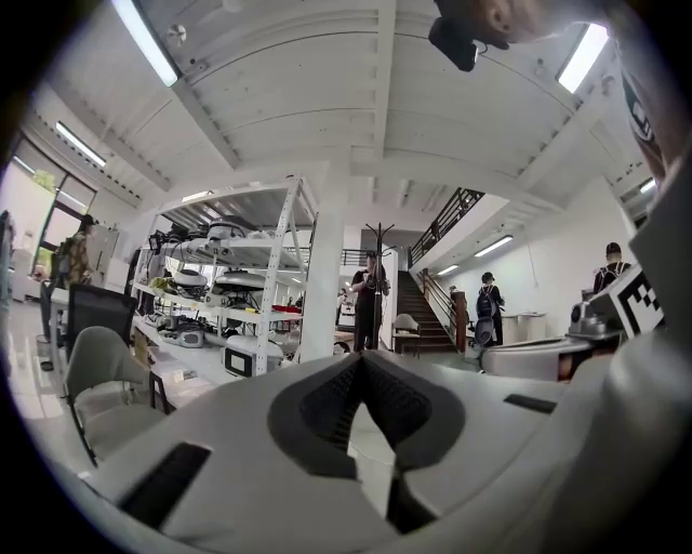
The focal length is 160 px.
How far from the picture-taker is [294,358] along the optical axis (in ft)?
3.486

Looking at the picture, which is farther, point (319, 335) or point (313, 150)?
point (313, 150)

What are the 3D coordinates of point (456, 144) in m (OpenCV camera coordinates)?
(1.066, -1.351, 1.256)

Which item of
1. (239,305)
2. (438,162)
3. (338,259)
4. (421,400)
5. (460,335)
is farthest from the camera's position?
(460,335)

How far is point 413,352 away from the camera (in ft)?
8.838

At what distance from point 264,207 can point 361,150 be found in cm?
118.7

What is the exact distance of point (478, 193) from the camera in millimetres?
2726

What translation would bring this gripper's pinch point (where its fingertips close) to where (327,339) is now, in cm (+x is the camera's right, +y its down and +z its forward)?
(-20.1, 41.1, 99.4)

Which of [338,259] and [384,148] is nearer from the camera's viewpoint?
[338,259]

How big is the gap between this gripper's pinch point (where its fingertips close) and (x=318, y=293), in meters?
1.085

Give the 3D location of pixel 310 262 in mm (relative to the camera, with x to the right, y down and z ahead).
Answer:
(-330, -90, 1213)

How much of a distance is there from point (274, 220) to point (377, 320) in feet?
4.220

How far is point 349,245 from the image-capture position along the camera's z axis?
7158 mm

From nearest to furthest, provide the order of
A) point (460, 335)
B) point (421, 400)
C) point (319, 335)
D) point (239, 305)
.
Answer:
point (421, 400), point (239, 305), point (319, 335), point (460, 335)

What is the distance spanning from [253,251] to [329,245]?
55.2 centimetres

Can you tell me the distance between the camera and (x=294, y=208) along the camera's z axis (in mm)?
1144

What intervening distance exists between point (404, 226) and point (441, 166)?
549.0cm

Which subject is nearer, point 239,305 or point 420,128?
point 239,305

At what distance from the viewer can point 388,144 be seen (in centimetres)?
143.1

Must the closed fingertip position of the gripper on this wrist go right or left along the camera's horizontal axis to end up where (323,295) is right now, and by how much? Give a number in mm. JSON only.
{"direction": "left", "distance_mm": 227}

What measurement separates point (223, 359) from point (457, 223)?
440.4 centimetres

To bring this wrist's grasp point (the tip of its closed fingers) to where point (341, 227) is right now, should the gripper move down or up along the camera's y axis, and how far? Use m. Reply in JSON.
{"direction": "up", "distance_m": 0.432}

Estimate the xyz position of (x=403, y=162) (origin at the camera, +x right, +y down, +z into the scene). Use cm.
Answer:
(53.0, -119.4, 150.7)

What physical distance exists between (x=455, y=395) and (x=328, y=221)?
1.362m

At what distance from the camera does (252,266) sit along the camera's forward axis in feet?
4.478

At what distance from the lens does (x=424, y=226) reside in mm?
6653

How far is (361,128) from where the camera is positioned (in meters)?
1.274
